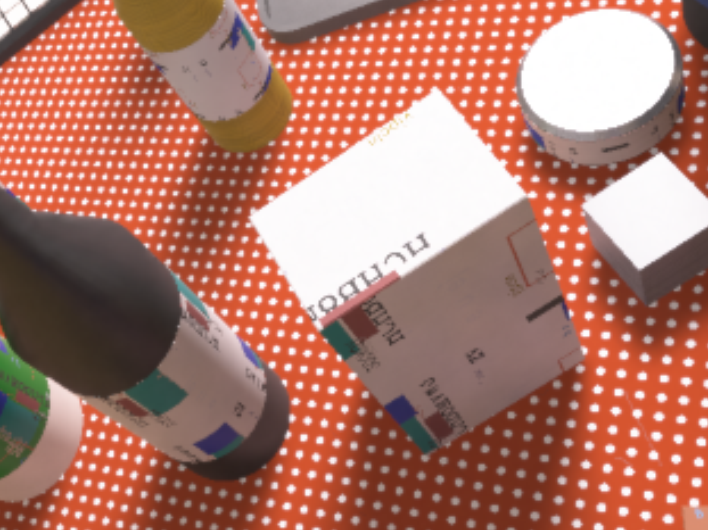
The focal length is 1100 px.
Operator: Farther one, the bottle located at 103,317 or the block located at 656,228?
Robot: Probably the block.
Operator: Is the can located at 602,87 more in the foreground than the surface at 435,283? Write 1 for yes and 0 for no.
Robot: 0
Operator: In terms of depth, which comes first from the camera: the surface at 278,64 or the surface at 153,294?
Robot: The surface at 153,294 is closer.
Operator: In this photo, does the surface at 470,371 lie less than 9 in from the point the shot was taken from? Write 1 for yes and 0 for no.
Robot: 0
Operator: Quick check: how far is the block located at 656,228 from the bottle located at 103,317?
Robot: About 10.9 in.
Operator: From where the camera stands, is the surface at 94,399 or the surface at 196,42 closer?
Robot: Looks like the surface at 94,399.
